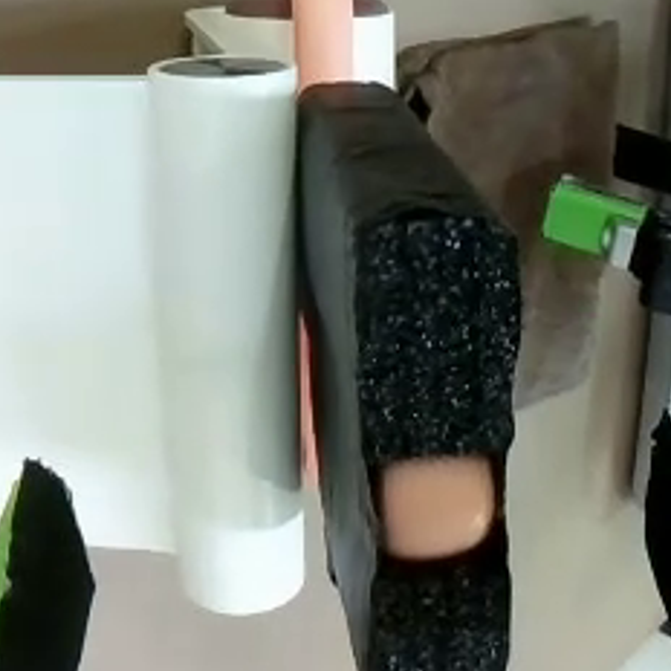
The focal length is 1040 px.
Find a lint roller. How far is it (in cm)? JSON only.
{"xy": [227, 334], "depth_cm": 18.0}
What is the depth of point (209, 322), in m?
0.18
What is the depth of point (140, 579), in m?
0.30
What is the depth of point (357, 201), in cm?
12.7
